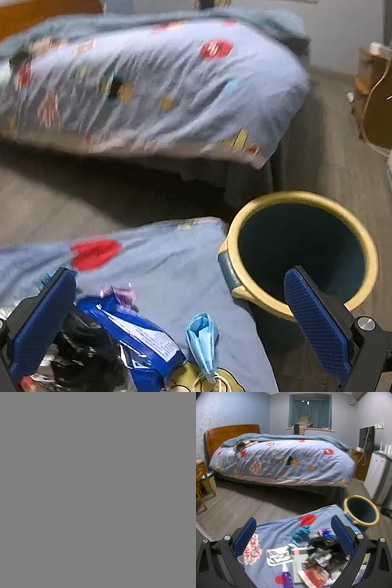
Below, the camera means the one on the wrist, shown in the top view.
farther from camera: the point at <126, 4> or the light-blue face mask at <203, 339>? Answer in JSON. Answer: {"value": "point at <126, 4>"}
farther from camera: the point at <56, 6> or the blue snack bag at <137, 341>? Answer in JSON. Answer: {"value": "point at <56, 6>"}
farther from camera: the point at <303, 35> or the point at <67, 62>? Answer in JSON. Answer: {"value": "point at <67, 62>"}
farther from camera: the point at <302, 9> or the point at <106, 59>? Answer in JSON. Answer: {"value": "point at <302, 9>"}
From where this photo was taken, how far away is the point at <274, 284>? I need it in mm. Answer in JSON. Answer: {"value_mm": 566}
